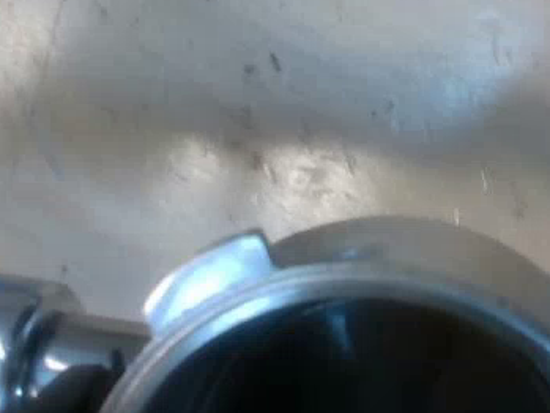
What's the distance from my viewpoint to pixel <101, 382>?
Depth: 4.0 in.

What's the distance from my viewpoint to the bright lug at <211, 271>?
Depth: 4.0 in.

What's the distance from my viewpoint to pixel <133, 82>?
Depth: 10.3 in.

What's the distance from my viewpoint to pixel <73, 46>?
Depth: 10.4 in.

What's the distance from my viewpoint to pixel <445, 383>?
Depth: 4.9 in.

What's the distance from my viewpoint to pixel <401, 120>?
Depth: 9.4 in.

